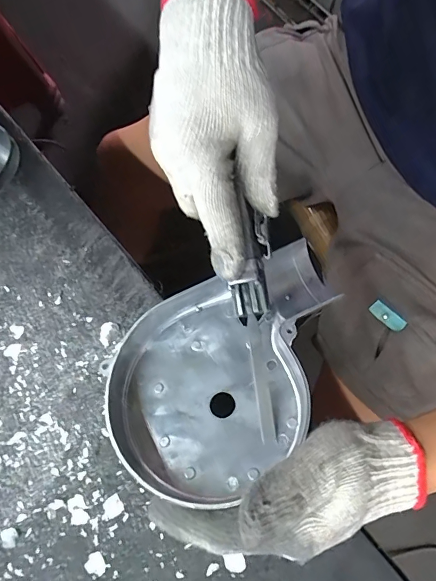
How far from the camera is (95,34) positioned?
3.319 ft

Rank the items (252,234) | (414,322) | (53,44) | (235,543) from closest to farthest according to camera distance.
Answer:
(235,543) → (252,234) → (414,322) → (53,44)

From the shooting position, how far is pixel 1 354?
1.107 feet

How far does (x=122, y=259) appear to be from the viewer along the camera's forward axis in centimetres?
35.3

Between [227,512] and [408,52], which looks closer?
[227,512]

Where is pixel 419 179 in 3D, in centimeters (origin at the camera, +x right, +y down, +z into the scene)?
(20.5, -11.2, 41.7)

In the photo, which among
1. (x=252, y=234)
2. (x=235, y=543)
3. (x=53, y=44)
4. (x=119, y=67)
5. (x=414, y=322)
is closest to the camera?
(x=235, y=543)

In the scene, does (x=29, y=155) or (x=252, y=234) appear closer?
(x=252, y=234)

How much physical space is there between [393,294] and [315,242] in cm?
16.0

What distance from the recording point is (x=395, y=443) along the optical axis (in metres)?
0.267

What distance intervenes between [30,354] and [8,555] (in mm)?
150

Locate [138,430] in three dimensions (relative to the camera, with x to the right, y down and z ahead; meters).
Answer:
(-0.058, 0.103, 0.301)

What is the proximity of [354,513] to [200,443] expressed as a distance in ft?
0.352

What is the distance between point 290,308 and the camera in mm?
328

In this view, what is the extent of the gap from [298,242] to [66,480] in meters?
0.262

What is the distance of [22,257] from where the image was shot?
35.2 centimetres

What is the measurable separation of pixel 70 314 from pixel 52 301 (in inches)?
0.75

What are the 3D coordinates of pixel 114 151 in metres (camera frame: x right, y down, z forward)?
(-0.139, -0.186, 0.549)

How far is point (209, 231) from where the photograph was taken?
28.2 centimetres

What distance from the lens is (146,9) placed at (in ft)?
3.362

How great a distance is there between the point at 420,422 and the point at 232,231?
187 millimetres

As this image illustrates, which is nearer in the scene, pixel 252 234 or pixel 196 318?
pixel 252 234

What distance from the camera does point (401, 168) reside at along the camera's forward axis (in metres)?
0.424
